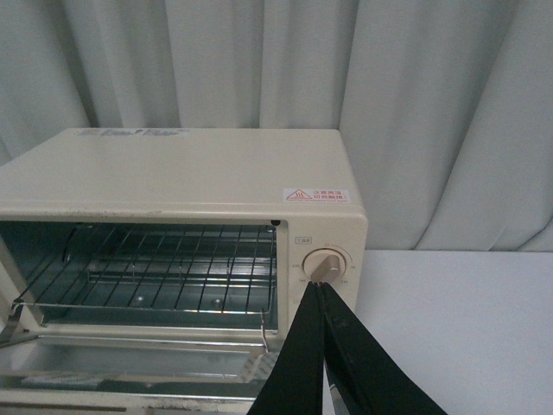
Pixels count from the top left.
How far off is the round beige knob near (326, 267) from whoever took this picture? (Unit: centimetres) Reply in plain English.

About 28.0 centimetres.

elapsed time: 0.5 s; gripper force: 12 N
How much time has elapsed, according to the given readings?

0.5 s

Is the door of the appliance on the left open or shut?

It is open.

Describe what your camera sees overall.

A cream-coloured appliance with a wire rack inside sits on a white surface in front of pale grey curtains. A dark, pointed gripper reaches in from the bottom of the view, close to the front of the appliance.

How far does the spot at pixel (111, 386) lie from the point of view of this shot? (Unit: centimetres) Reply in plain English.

Somewhere near 21.6 centimetres.

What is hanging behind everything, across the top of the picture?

It is a pale grey curtain with vertical folds.

